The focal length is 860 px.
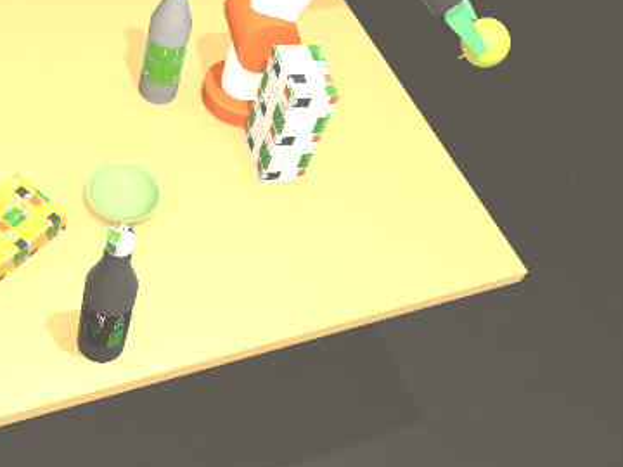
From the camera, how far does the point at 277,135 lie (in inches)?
46.91

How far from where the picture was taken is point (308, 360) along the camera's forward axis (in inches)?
87.68

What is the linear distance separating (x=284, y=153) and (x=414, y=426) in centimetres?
118.0

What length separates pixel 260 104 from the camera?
124.3 cm

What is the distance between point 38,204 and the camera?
3.592 feet

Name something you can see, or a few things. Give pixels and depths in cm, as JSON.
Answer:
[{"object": "bowl", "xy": [123, 192], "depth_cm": 118.5}, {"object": "bottle", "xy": [108, 298], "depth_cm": 91.8}]

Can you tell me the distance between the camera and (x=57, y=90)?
1265mm

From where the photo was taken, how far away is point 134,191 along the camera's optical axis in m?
1.192

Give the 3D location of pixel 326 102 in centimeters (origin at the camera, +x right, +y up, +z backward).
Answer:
(1.8, 17.2, -116.5)

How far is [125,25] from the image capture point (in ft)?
4.550

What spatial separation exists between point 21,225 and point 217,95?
380mm

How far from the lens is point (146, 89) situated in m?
1.288

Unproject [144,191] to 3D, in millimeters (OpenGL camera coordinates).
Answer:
(-232, 60, -1194)
